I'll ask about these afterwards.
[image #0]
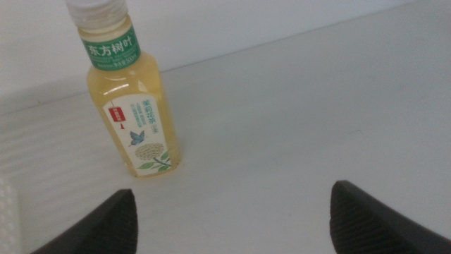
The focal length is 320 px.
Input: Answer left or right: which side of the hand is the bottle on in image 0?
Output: left
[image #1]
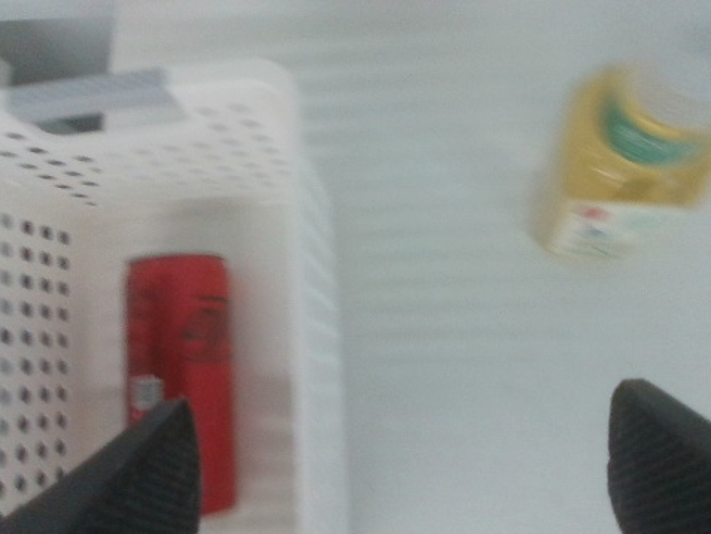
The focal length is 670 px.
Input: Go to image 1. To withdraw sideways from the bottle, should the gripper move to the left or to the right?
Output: left
